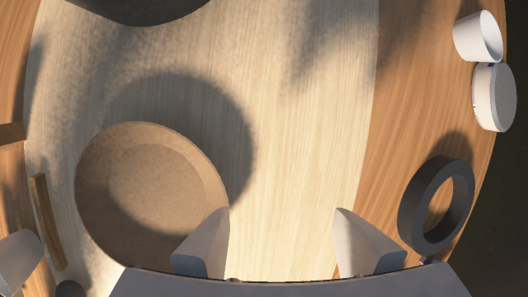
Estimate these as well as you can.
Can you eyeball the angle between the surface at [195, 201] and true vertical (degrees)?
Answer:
90
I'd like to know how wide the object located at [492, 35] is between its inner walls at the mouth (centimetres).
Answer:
5.3
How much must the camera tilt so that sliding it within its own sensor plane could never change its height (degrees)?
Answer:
13
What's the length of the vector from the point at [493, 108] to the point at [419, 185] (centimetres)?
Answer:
12.7
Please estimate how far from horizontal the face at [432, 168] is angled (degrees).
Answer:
90
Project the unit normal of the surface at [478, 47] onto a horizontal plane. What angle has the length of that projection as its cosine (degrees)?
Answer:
5
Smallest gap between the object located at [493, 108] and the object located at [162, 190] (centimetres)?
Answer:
27.0
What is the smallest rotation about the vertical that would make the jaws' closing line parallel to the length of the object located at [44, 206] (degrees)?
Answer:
88
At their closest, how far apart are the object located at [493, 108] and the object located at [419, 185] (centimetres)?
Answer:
5.9
